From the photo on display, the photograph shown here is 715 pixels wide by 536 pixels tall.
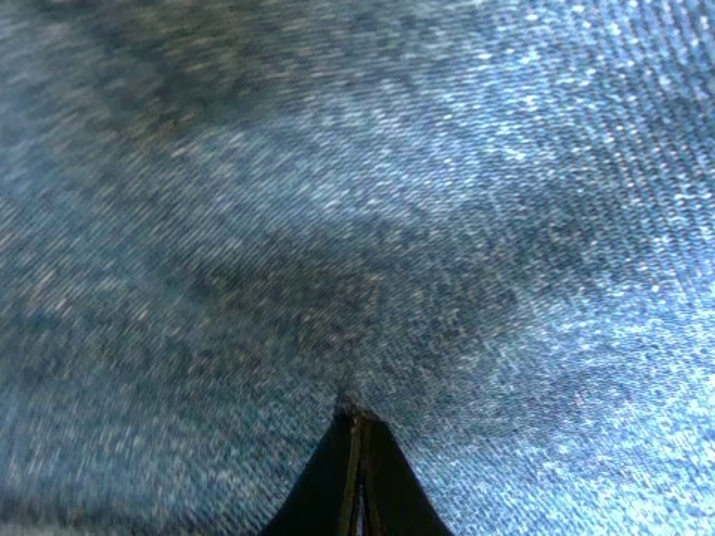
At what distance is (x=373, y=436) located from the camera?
8.1 cm

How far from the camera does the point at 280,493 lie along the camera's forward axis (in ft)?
0.333

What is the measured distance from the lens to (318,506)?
0.060 meters

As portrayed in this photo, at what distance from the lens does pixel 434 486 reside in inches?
3.86

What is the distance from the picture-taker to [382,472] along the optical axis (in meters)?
0.069

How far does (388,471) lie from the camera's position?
0.227ft
